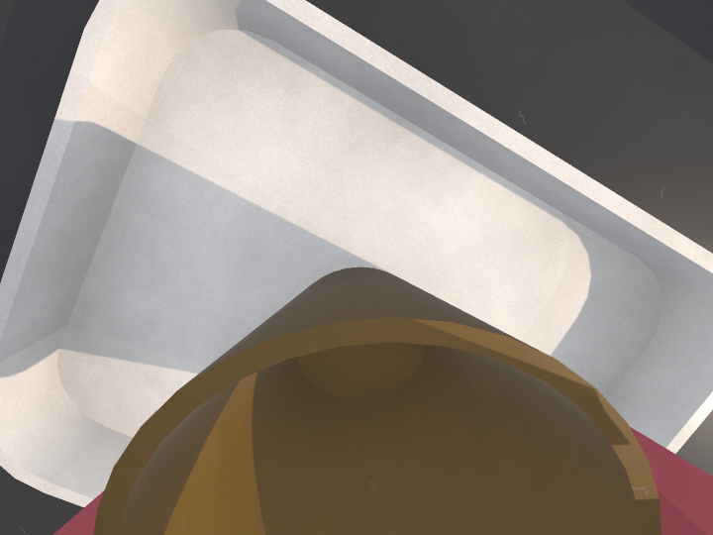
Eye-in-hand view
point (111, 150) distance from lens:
9.7 cm.
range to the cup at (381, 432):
11.0 cm.
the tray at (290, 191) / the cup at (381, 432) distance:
8.7 cm.
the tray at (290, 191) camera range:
11.1 cm.
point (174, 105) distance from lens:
10.4 cm.
